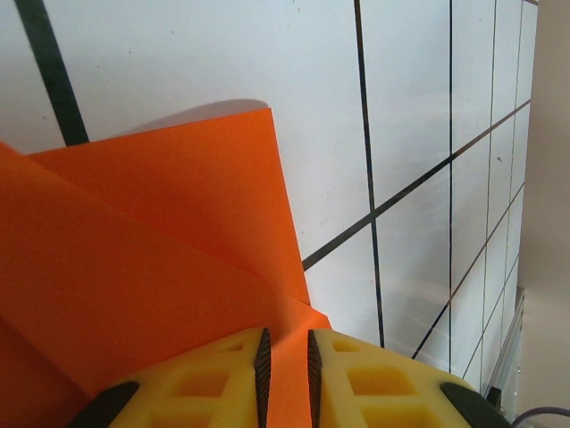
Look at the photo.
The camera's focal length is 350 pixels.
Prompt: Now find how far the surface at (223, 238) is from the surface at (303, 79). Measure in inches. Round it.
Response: 2

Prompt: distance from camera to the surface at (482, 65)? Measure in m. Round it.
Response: 0.25

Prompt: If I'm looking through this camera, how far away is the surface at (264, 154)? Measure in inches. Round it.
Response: 4

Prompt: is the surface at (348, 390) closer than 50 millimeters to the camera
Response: no

